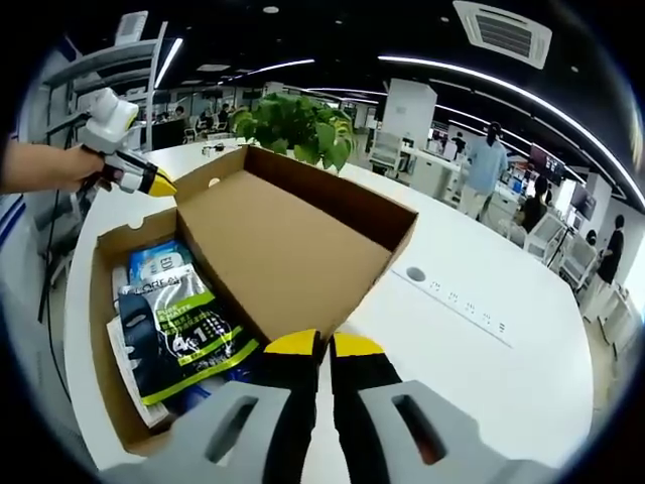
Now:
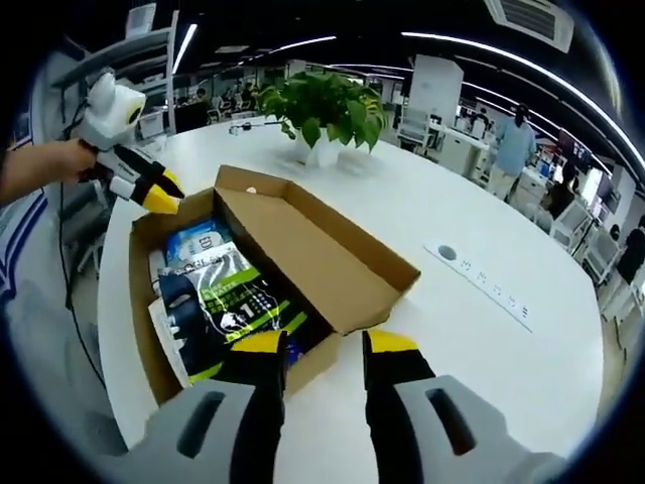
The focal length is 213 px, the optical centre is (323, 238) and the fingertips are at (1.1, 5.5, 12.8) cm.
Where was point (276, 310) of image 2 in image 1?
[229, 335]
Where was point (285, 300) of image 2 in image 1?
[238, 326]
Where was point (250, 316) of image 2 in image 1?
[203, 340]
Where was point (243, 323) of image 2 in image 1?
[195, 347]
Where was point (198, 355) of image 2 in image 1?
[150, 376]
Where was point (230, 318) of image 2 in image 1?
[182, 342]
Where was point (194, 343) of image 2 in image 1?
[147, 364]
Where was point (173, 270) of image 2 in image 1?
[133, 289]
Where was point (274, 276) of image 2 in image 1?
[227, 301]
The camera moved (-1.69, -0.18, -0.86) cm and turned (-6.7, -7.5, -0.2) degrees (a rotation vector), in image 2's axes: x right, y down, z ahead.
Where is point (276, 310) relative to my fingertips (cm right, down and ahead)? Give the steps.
Same point in image 1: (229, 335)
Lens distortion: too large to triangulate
Estimated depth ≈ 18.4 cm
Right of the camera ≈ -4.3 cm
Down from the camera ≈ 6.6 cm
Offset = (right, down, depth) - fingertips = (-4.3, 6.6, 18.4) - (1.1, 5.5, 12.8) = (-5.4, 1.1, 5.6) cm
Between the fingers? no
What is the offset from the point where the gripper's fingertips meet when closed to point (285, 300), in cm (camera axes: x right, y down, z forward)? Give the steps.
Same point in image 1: (238, 326)
Lens distortion: too large to triangulate
Estimated depth ≈ 19.2 cm
Right of the camera ≈ -3.6 cm
Down from the camera ≈ 5.9 cm
Offset = (right, down, depth) - fingertips = (-3.6, 5.9, 19.2) - (1.1, 5.5, 12.8) = (-4.7, 0.4, 6.4) cm
Between the fingers? no
